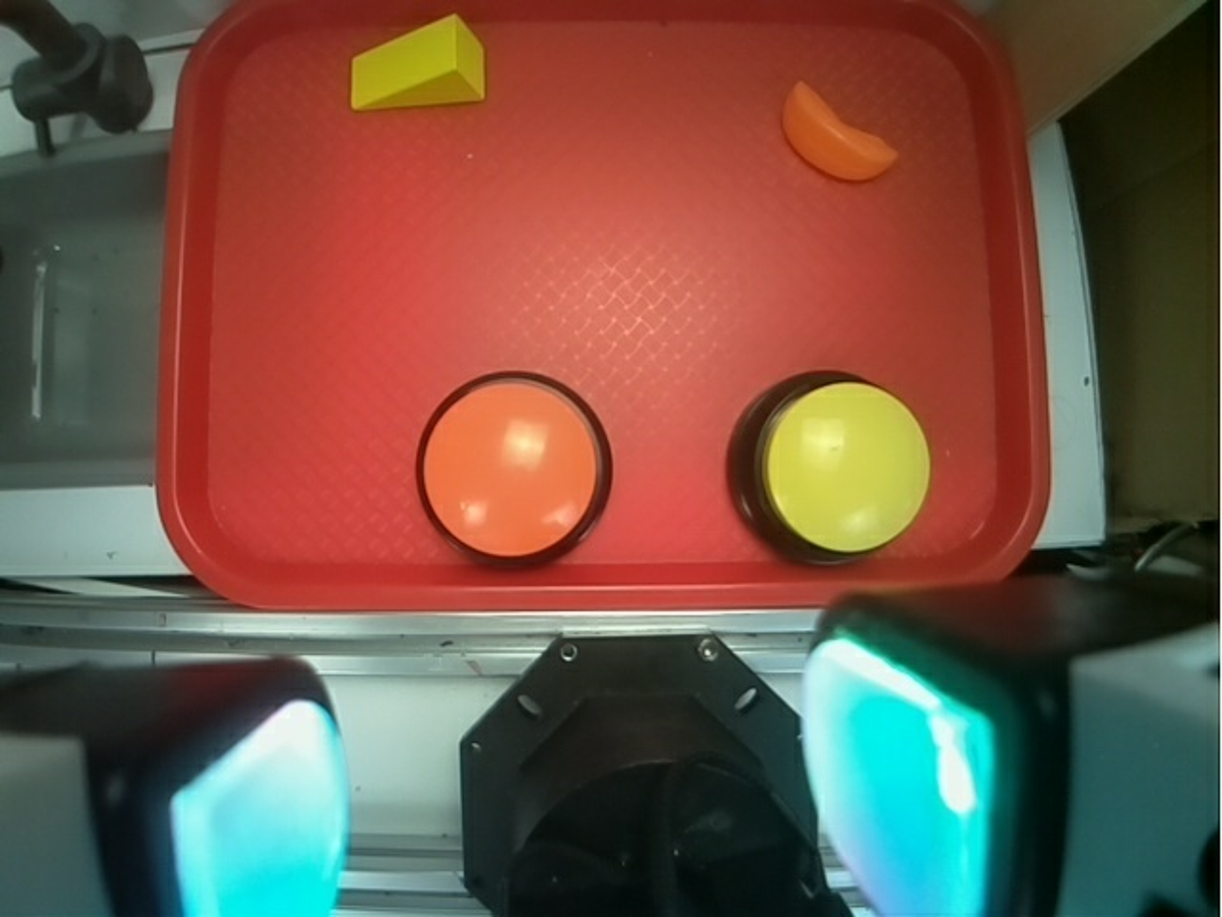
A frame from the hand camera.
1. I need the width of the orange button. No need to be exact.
0.08 m
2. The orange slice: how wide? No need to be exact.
0.02 m
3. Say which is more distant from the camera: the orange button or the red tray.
the red tray
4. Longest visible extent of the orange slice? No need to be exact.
0.06 m
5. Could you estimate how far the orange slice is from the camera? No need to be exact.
0.28 m
